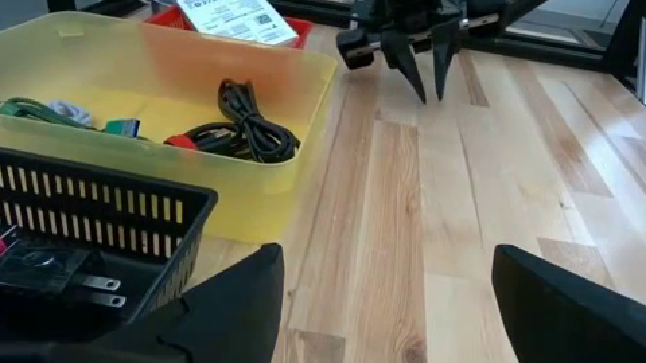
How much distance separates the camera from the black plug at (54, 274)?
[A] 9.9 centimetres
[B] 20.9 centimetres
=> [B]
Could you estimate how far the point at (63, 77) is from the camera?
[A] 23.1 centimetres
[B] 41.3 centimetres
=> [B]
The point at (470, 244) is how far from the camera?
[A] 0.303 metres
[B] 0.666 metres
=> [A]
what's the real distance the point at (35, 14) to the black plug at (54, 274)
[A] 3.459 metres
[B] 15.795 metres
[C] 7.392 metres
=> [A]
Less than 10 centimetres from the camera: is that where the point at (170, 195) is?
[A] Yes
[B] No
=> [B]
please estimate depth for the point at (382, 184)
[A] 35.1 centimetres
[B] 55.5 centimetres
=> [A]
